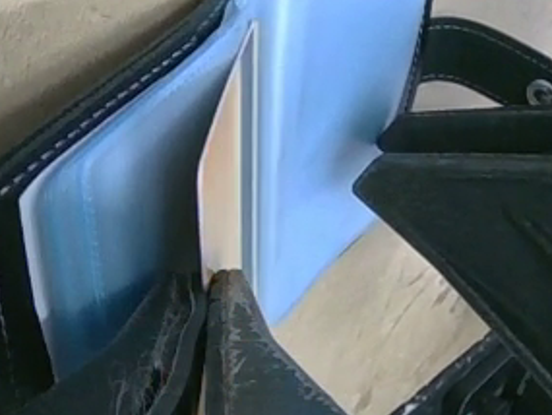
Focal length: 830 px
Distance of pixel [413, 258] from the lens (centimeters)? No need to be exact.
I'd say 32 centimeters.
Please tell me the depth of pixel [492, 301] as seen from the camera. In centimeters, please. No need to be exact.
21 centimeters or so.
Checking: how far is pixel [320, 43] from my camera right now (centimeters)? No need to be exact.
18 centimeters from the camera.
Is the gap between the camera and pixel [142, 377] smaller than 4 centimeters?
no
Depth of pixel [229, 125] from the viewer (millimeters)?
Roughly 157 millimeters from the viewpoint.
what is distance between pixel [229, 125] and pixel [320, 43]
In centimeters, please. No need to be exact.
It's about 4 centimeters.
